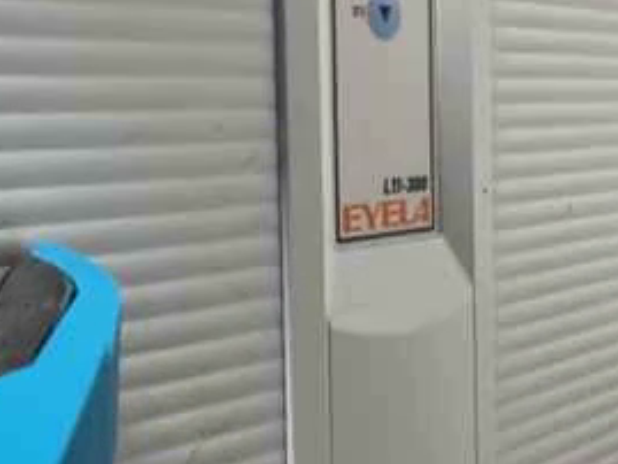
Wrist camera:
[request] Quick one: depth of the spot at pixel column 201, row 235? Tell me briefly.
[reply] 170 millimeters or so.
[request] Is the camera closer to the spot at pixel column 1, row 97 than to the ribbed door at column 129, row 102? Write 1 for yes and 0 for no.
[reply] 1
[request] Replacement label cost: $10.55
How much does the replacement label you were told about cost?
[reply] $10.55
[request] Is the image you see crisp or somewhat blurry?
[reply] Somewhat blurry
[request] Which has the lower depth value, the spot at pixel column 483, row 426 or the spot at pixel column 352, row 143? Tell me briefly.
[reply] The spot at pixel column 352, row 143, it seems.
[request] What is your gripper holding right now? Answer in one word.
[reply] Nothing
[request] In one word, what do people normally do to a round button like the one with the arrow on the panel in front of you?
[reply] Press
